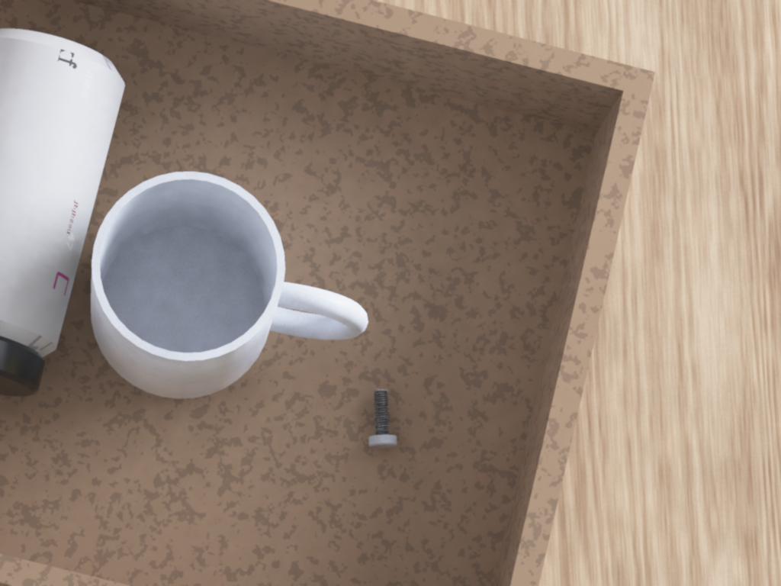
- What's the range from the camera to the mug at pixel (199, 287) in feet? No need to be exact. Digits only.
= 5
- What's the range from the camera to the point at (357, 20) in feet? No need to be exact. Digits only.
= 4
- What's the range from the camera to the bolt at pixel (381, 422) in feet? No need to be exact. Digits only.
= 4
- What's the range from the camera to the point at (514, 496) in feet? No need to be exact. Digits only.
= 4
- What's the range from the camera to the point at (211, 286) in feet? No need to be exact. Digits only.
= 5
